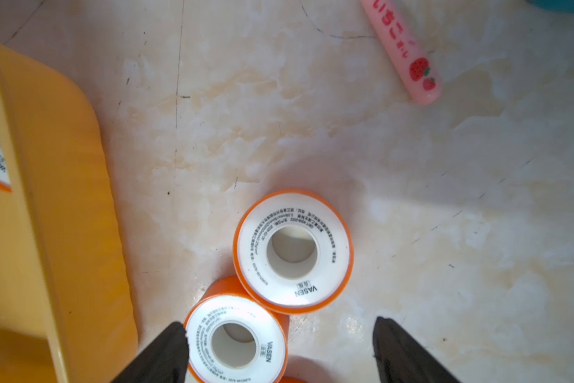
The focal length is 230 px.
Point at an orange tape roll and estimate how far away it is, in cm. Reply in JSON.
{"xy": [237, 334], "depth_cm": 17.7}
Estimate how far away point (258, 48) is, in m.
0.150
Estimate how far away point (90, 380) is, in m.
0.134
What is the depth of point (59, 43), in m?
0.163
